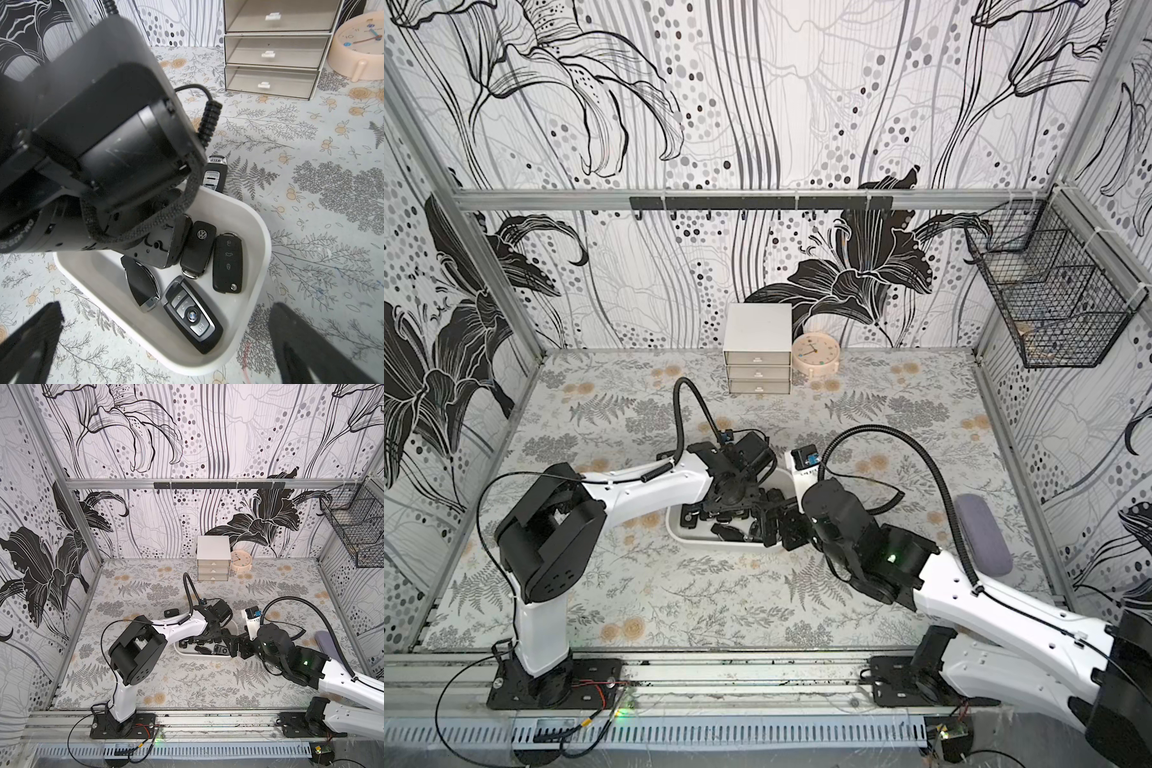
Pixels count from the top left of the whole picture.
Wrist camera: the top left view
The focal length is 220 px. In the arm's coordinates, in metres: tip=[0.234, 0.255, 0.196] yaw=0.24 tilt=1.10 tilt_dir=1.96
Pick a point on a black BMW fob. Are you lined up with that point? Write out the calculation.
Black BMW fob: pixel (192, 319)
Where the gripper would land if lowered straight down: (208, 338)
Gap right in the image ≈ -0.015 m
Gap up in the image ≈ 0.016 m
Image right, in the arm's axes = (cos(yaw), sin(yaw)) = (cos(0.24), sin(0.24)) = (0.971, 0.238)
Image up, in the arm's axes = (-sin(yaw), cos(yaw)) = (-0.238, 0.971)
Move = gap right · image right + gap up · image up = -0.015 · (0.971, 0.238) + 0.016 · (-0.238, 0.971) = (-0.018, 0.012) m
New position = tip + move = (0.234, 0.255) + (-0.018, 0.012) = (0.216, 0.267) m
Length of the move = √((-0.018)² + 0.012²) = 0.022 m
Lined up (within 0.02 m)? 0.022 ≥ 0.02, so no
